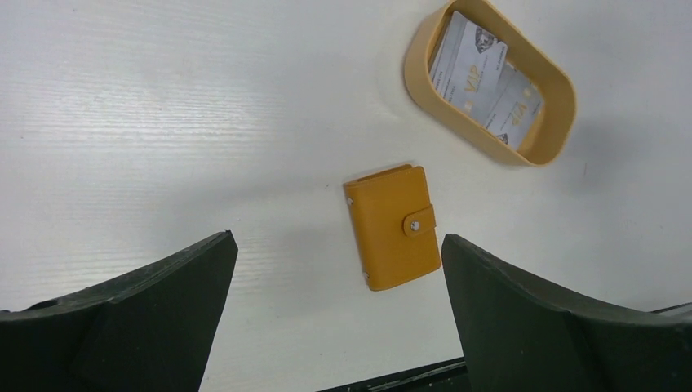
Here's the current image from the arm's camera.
Relative to the gripper, the tan tray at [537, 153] is on the right.
The card holder at [392, 214] is positioned to the gripper's right.
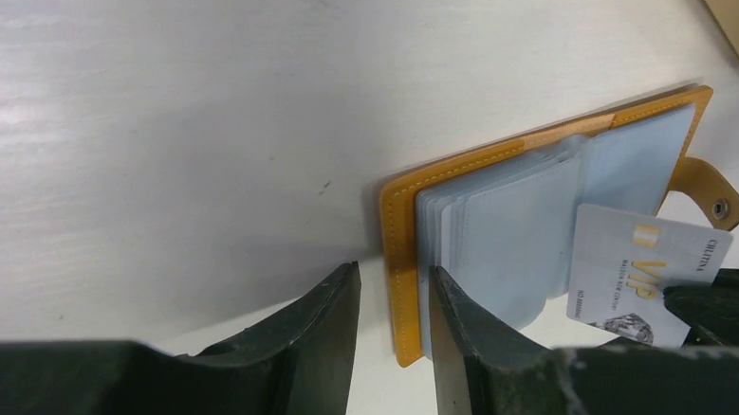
Relative to the gripper, the pale VIP credit card is on the right.
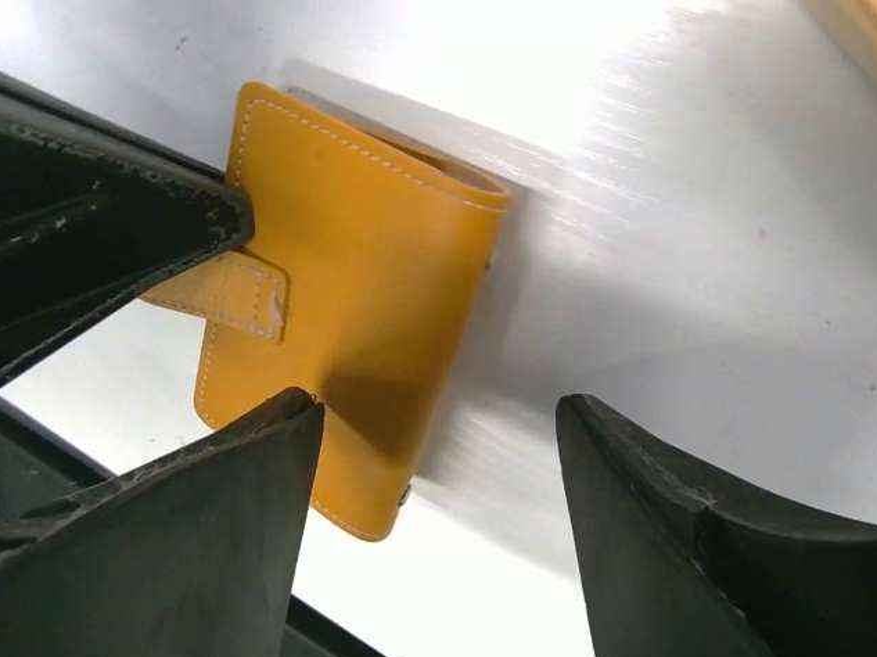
Relative to the gripper, the card holder at [335, 304] is on the left.
